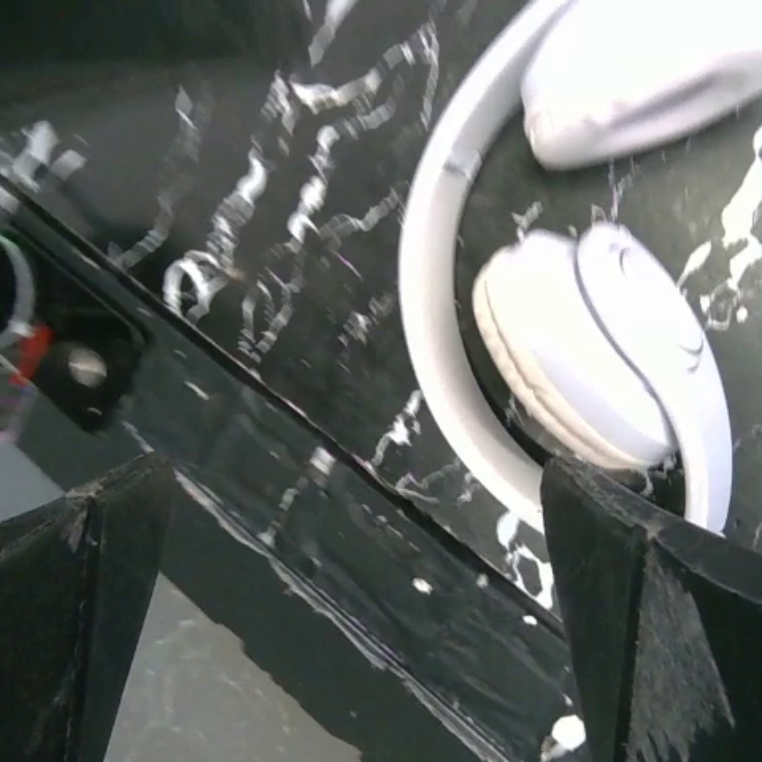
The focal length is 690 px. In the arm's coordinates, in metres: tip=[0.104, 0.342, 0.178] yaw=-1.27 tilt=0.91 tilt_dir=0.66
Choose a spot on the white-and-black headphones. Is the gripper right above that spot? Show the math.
White-and-black headphones: at (588, 321)
Going straight down, the gripper lands at: (522, 414)
Gap right in the image ≈ 0.037 m
Gap up in the image ≈ 0.036 m
Image right, in the arm's axes = (cos(yaw), sin(yaw)) = (cos(-1.27), sin(-1.27)) = (0.296, -0.955)
Image up, in the arm's axes = (-sin(yaw), cos(yaw)) = (0.955, 0.296)
Move = gap right × image right + gap up × image up = 0.037 × (0.296, -0.955) + 0.036 × (0.955, 0.296) = (0.045, -0.025) m
New position = tip + move = (0.104, 0.342) + (0.045, -0.025) = (0.149, 0.317) m
Distance to move = √(0.045² + (-0.025)²) = 0.051 m
Lined up (within 0.02 m)? 0.051 ≥ 0.02, so no
